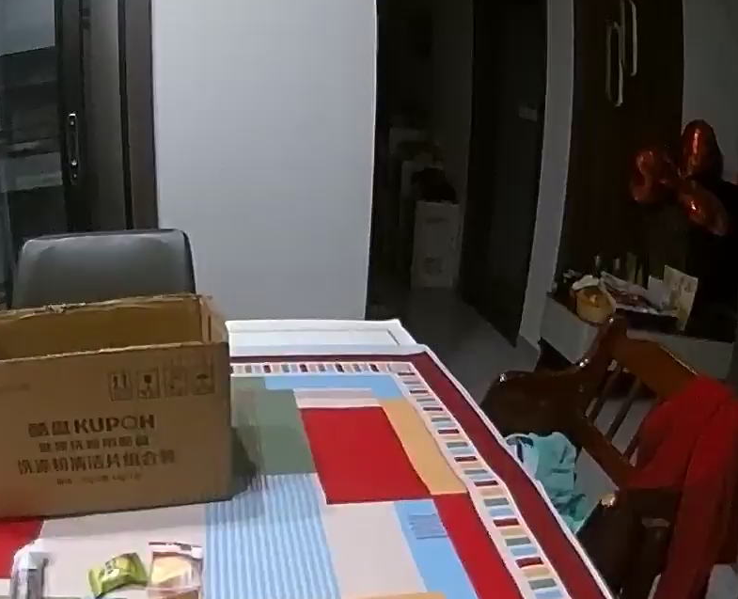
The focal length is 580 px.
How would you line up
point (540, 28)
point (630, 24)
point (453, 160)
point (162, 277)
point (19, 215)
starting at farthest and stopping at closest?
1. point (453, 160)
2. point (540, 28)
3. point (630, 24)
4. point (19, 215)
5. point (162, 277)

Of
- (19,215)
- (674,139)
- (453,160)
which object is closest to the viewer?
(19,215)

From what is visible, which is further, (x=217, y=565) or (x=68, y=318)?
(x=68, y=318)

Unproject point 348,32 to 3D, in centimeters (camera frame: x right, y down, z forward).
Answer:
(-1.7, -74.4, 149.6)

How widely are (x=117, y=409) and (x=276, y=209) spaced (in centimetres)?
123.8

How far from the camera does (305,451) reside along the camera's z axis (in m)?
0.57

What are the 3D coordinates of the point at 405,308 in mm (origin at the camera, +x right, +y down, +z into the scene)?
(221, 52, 3513)

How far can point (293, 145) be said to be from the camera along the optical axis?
1.56 meters

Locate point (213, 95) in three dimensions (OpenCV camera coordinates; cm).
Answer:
(-38.1, -56.5, 146.7)

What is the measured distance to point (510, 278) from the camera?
324.8 cm

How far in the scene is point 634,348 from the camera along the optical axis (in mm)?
895

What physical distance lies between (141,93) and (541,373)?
3.954 ft

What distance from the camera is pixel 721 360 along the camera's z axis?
8.314 feet

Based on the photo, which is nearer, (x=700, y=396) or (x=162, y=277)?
(x=700, y=396)

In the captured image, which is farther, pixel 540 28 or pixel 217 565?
pixel 540 28

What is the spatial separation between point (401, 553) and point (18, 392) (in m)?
0.33

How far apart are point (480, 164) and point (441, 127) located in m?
0.52

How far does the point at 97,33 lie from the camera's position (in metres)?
1.43

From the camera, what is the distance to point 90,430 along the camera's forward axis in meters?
0.41

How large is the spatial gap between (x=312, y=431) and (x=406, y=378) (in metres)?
0.20

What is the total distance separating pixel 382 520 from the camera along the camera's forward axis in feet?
1.57

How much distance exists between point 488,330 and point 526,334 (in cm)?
35.2

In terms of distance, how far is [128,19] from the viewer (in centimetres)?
135.4
